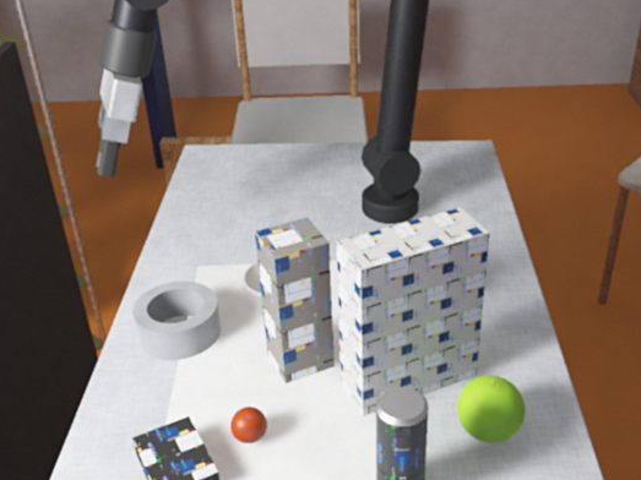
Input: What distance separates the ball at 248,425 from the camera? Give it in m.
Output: From where the picture was taken, the ball at 248,425 is about 0.892m away.
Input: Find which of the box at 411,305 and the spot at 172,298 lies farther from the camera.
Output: Of the box at 411,305 and the spot at 172,298, the more remote from the camera is the spot at 172,298.
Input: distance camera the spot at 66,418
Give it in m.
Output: The distance between the lens and the spot at 66,418 is 1.721m.
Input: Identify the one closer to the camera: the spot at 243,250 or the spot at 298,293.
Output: When the spot at 243,250 and the spot at 298,293 are compared by distance to the camera, the closer is the spot at 298,293.
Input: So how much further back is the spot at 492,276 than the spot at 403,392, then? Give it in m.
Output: The depth gap between the spot at 403,392 and the farther spot at 492,276 is 0.387m.
